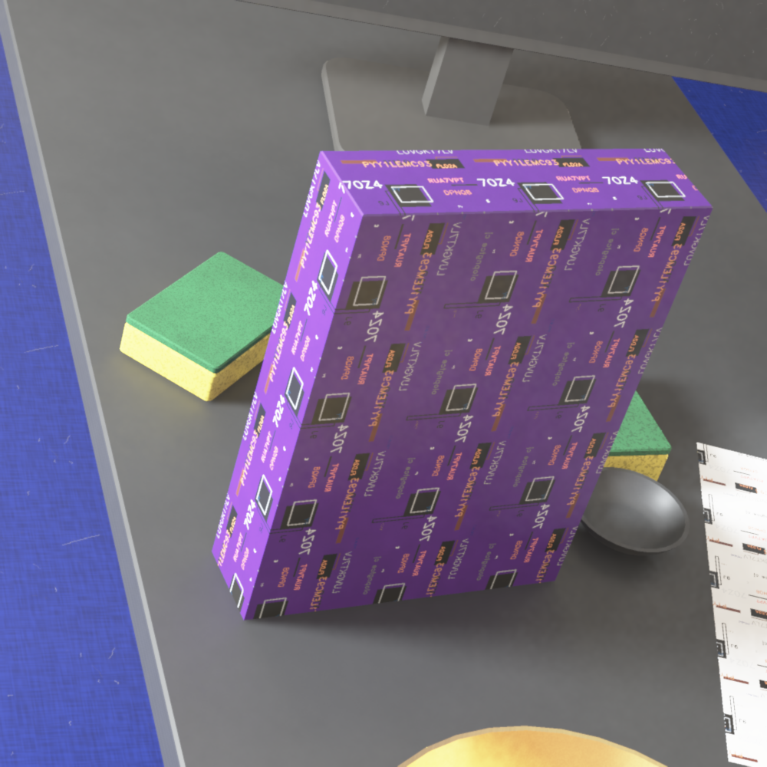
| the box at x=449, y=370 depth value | 1.03 m |
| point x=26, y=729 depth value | 1.78 m |
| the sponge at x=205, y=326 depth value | 1.26 m |
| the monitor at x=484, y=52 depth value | 1.57 m |
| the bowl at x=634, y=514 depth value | 1.26 m |
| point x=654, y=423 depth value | 1.30 m |
